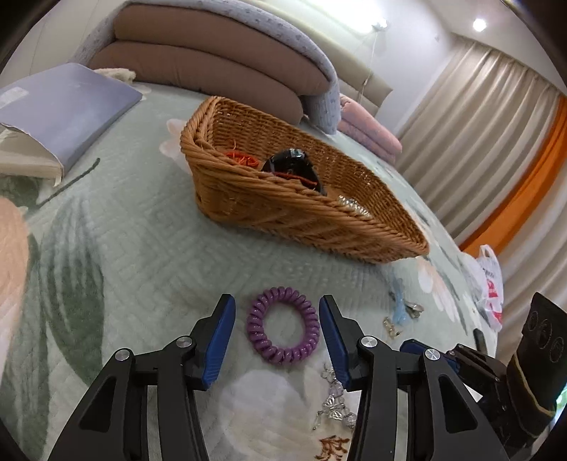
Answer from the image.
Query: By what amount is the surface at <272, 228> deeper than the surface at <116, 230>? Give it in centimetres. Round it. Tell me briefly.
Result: by 6 centimeters
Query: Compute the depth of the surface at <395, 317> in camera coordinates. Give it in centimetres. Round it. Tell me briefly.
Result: Close to 21 centimeters.
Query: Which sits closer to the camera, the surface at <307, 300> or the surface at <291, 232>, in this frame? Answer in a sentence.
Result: The surface at <307, 300> is the nearer one.
